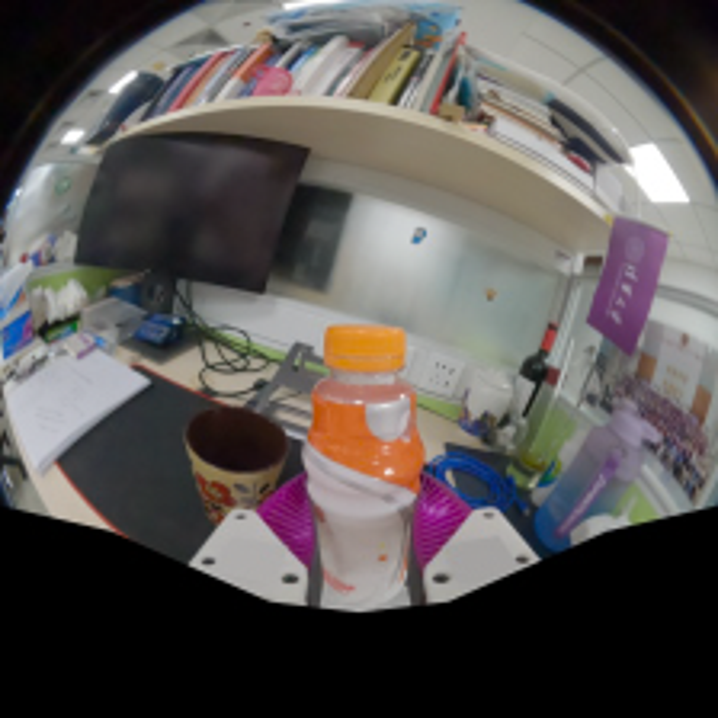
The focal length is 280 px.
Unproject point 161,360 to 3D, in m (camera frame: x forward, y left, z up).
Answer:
(0.451, 0.393, -0.006)

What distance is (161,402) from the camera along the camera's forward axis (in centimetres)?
34.3

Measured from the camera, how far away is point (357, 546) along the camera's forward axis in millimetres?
108

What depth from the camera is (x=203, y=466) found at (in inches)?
6.48

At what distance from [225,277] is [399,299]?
36.8cm

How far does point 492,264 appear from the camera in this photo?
540 mm

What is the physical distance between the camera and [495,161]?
287 mm

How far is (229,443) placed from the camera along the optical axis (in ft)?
0.796

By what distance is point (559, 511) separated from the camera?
25.6 cm

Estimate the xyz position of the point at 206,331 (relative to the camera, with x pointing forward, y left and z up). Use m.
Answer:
(0.601, 0.371, 0.062)

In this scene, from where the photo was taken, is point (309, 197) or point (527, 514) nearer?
point (527, 514)

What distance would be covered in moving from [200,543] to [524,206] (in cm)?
67.2

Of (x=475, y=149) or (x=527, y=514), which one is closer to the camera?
(x=475, y=149)

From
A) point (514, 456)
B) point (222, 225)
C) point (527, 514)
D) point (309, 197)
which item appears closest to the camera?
point (527, 514)

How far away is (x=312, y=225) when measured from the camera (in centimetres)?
54.9

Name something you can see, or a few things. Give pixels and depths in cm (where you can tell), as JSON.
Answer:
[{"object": "brown patterned paper cup", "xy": [235, 459], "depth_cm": 25.2}, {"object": "monitor", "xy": [193, 206], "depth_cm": 43.0}, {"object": "dark mat", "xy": [136, 469], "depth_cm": 21.6}, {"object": "orange-capped bottle", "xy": [363, 450], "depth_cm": 9.9}, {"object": "purple sign", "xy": [633, 283]}]

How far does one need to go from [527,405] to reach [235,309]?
688mm

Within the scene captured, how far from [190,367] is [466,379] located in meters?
0.578
